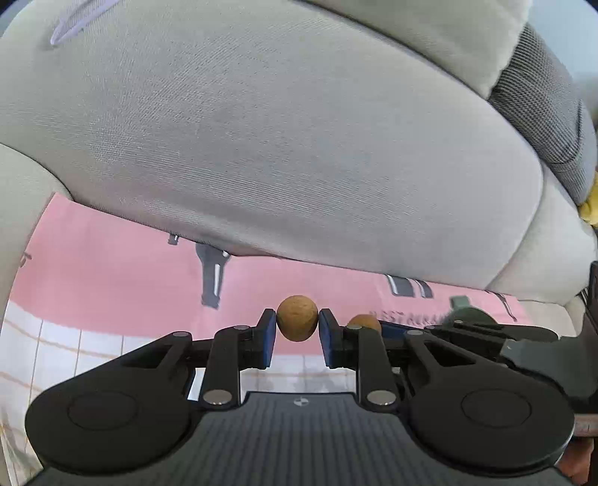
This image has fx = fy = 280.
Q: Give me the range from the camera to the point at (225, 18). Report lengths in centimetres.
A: Roughly 19.2 cm.
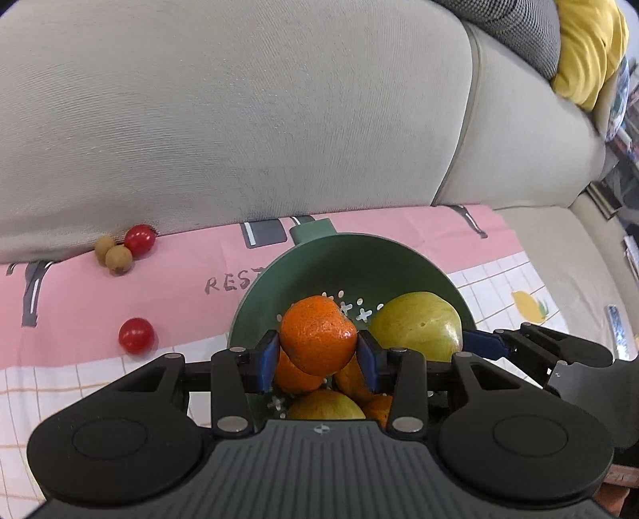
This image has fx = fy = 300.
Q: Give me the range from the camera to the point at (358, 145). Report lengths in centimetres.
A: Roughly 30.5 cm.
